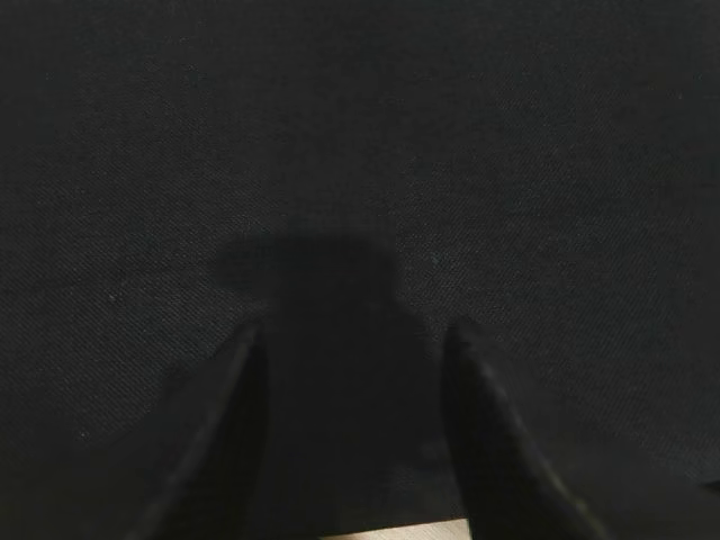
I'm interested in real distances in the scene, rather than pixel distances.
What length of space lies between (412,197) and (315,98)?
0.245ft

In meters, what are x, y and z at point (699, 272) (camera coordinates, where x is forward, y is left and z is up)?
(0.260, -0.158, -0.011)

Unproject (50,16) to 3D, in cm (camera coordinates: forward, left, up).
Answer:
(30.7, 17.2, 12.9)

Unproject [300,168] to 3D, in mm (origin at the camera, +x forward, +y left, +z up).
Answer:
(276, 31, 41)

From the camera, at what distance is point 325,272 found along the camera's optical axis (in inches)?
10.18

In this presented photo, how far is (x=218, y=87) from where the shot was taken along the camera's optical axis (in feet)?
0.955

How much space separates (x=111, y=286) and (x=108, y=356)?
1.26 inches

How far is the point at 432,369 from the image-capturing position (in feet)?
0.804

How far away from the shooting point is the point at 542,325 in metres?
0.251

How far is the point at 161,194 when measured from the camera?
27.1cm

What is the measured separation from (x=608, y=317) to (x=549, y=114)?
0.352 feet

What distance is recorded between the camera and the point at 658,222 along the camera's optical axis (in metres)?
0.268

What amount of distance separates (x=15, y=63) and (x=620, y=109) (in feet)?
1.049

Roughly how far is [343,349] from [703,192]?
0.629ft

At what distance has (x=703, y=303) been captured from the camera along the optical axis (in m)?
0.255

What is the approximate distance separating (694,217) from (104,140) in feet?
0.965

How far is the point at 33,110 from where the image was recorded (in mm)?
287

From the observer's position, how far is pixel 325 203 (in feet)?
0.885
